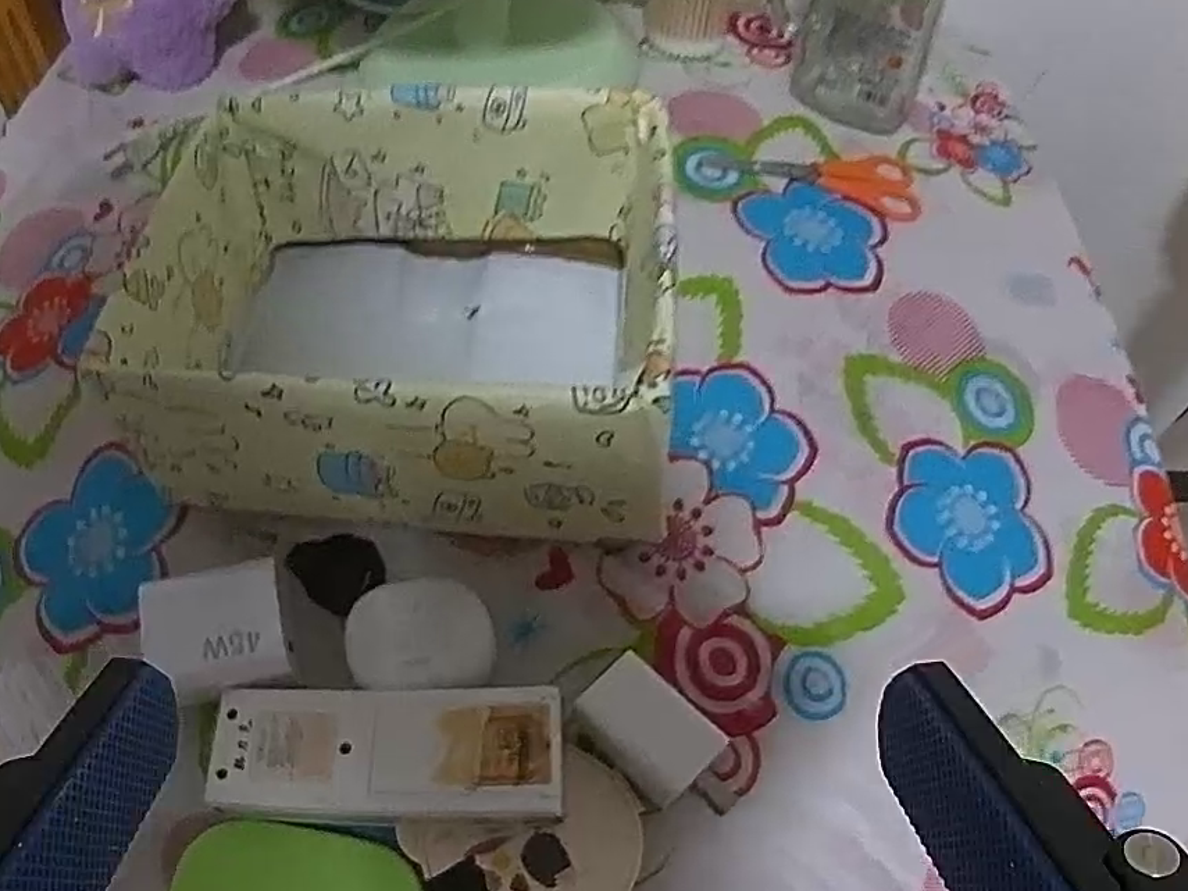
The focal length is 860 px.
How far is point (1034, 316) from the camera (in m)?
0.390
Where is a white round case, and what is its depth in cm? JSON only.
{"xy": [421, 637], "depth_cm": 29.2}
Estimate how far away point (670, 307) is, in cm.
26.5
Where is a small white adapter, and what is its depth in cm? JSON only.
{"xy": [657, 727], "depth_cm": 25.4}
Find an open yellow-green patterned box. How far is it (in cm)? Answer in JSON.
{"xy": [421, 338], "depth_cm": 38.0}
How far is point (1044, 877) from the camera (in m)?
0.064
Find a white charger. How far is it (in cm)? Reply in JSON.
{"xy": [220, 630], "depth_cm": 28.7}
